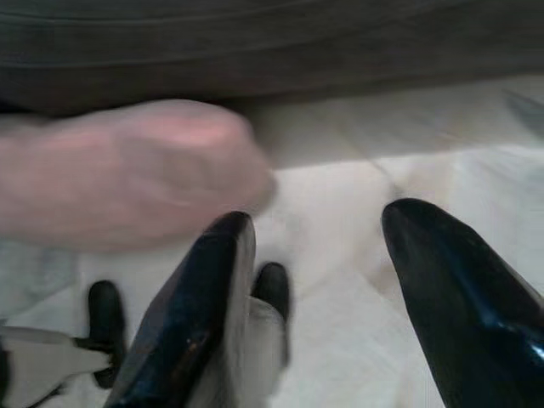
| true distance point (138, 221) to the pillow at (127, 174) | 77 mm |
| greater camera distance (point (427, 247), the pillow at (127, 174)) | The pillow at (127, 174) |
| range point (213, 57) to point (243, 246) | 256 mm |
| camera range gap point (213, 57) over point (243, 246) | 215 mm |
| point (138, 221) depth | 405 mm |
